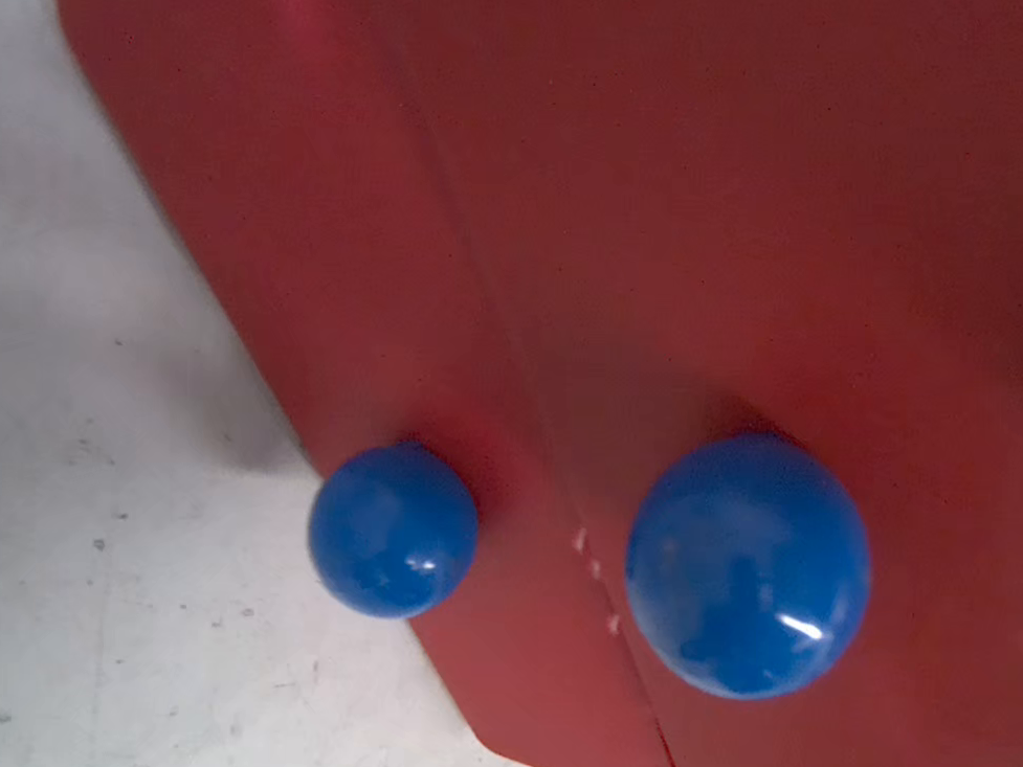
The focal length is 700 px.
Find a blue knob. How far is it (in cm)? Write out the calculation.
Location: (750, 555)
Edge pixels: (650, 643), (847, 495)
Span in the image = √((847 − 650)² + (643 − 495)²) = 246 px
Real span ≈ 2.9 cm
Depth = focal length × real span ÷ span in the image = 700 × 2.9 ÷ 246 = 8.3 cm
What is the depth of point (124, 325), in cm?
12.8
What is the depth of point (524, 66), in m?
0.078
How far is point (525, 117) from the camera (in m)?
0.081
